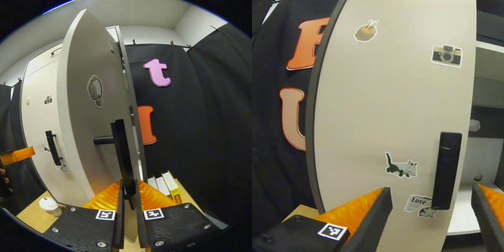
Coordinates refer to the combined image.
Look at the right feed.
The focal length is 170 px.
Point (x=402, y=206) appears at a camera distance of 11 in.
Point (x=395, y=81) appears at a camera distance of 10 in.
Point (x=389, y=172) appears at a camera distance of 11 in.
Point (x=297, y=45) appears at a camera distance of 27 in.
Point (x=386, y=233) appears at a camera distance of 12 in.
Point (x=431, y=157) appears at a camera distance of 10 in.
